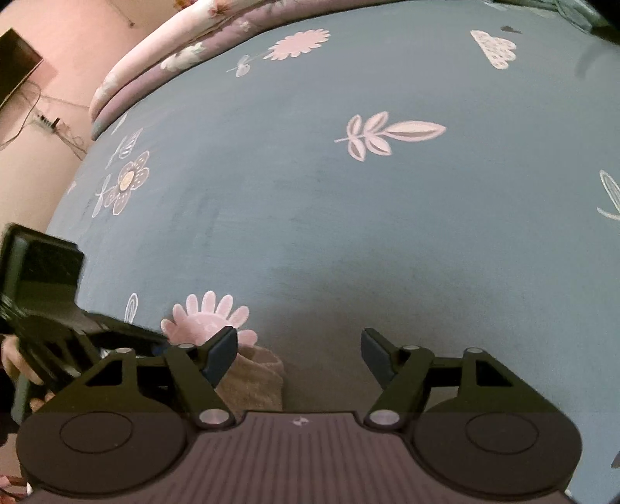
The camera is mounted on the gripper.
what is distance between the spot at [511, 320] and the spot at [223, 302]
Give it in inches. ~10.4 in
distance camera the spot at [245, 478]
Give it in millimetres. ~38 mm
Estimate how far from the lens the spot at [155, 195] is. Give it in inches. ~17.5 in
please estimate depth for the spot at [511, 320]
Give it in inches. ~6.6 in
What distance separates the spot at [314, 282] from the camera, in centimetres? ~25.1 cm
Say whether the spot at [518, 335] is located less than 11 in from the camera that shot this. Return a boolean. True
